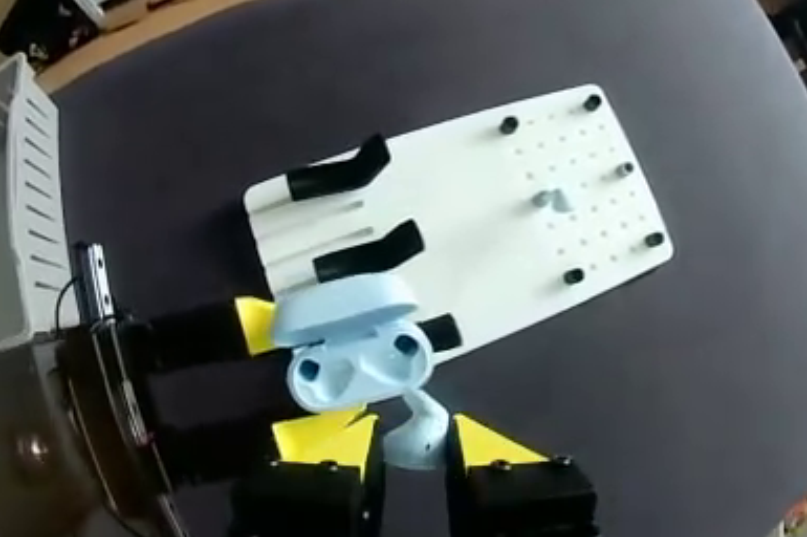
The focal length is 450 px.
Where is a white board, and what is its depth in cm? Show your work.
Location: (462, 177)
Endpoints: (421, 131), (499, 336)
Apparent size = √((499 - 421)² + (336 - 131)²) = 219 px
True size ≈ 15.7 cm
Distance from the camera = focal length × true size / apparent size = 450 × 15.7 / 219 = 32.3 cm
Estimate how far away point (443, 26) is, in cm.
33.8
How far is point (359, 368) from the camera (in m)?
0.14
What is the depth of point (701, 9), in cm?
38.4
